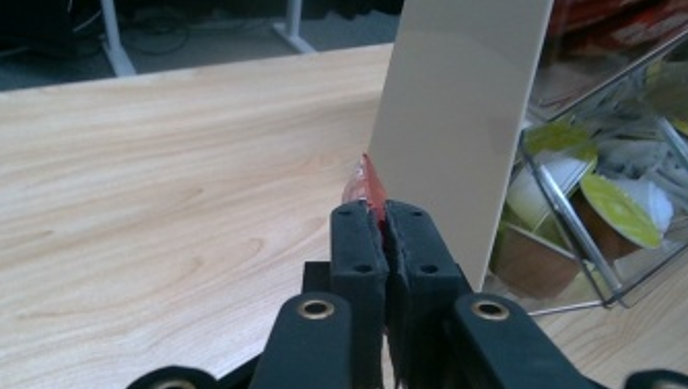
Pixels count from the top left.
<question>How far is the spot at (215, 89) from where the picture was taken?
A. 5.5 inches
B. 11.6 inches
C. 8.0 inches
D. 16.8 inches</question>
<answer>D. 16.8 inches</answer>
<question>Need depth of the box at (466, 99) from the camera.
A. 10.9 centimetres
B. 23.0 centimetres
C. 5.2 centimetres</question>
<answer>B. 23.0 centimetres</answer>
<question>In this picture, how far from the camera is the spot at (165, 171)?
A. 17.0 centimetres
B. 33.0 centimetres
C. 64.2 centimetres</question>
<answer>B. 33.0 centimetres</answer>
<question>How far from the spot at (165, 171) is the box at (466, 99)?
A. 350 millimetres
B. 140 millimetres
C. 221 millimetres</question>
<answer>C. 221 millimetres</answer>
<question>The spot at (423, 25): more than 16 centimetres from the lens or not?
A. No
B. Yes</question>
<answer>B. Yes</answer>
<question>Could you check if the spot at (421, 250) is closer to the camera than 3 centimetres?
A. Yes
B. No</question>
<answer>B. No</answer>
